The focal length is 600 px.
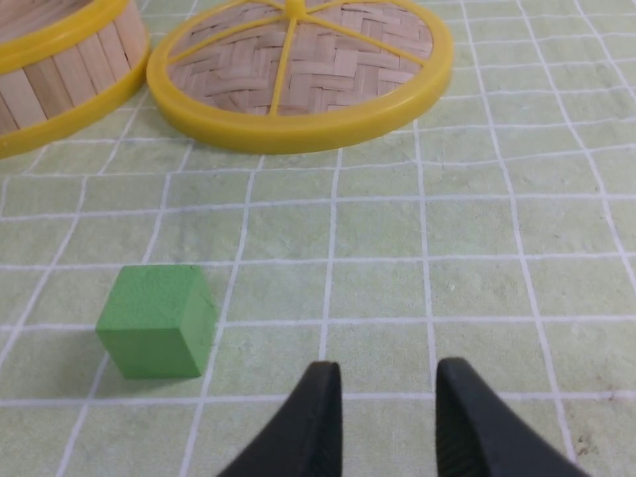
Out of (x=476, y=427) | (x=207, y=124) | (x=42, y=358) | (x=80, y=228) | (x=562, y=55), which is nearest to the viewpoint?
(x=476, y=427)

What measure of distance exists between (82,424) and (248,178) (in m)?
0.16

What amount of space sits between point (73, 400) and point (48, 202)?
146mm

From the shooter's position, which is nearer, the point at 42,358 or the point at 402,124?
the point at 42,358

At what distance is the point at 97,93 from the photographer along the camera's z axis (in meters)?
0.42

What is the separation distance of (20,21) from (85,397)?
0.36 metres

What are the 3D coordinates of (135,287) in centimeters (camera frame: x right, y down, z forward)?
(-7.6, 2.1, 25.8)

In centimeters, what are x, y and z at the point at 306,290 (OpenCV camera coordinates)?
(-0.6, 2.5, 29.3)

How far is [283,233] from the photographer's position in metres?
0.33

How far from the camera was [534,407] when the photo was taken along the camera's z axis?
0.23 m

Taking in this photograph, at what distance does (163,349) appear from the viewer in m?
0.25

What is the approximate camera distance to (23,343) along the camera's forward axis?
0.29 meters

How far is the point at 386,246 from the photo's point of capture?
12.18 inches

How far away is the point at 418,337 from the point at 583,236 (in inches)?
4.22

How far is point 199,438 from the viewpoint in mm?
242

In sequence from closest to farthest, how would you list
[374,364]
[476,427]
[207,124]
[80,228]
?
[476,427] < [374,364] < [80,228] < [207,124]

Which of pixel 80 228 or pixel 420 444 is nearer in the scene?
pixel 420 444

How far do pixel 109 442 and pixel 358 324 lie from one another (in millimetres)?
113

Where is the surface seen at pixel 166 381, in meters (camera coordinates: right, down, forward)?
(-0.065, 0.062, 0.264)

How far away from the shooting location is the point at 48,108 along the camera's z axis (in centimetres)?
40.3

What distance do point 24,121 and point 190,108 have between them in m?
0.10

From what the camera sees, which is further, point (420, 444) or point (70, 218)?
point (70, 218)

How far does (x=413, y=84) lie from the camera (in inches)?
15.54
